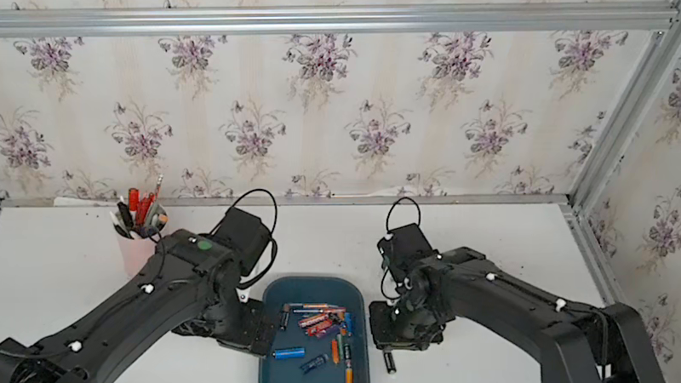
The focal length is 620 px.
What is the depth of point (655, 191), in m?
1.070
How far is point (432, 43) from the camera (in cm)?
103.2
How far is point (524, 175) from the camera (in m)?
1.249
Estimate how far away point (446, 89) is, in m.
1.102
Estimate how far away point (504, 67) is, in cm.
106.5
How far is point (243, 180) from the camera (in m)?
1.236
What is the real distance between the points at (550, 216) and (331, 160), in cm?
45.3
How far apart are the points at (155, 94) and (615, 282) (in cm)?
91.8
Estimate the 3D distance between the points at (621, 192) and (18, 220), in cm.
115.6
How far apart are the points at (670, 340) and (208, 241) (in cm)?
83.5
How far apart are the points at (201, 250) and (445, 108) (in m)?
0.680
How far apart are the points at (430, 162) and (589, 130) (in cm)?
29.0
